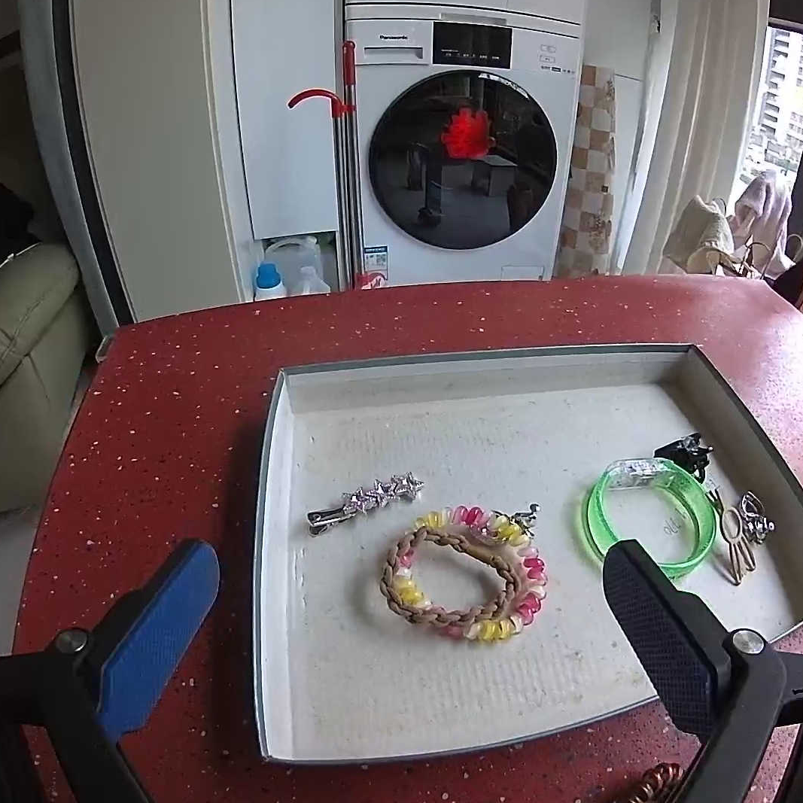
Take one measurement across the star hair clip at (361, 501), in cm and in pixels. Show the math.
Real span ≈ 6.2 cm
Edges: (307, 521), (420, 480)
Span in the image = √((420 - 307)² + (521 - 480)²) = 120 px
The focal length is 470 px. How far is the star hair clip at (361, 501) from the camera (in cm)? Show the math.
Depth = focal length × real span / span in the image = 470 × 6.2 / 120 = 24.3 cm
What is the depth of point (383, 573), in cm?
19.2
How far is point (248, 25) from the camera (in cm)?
74.3
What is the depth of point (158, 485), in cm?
24.9
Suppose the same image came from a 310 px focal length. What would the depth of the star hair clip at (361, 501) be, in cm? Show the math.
Depth = focal length × real span / span in the image = 310 × 6.2 / 120 = 16.0 cm
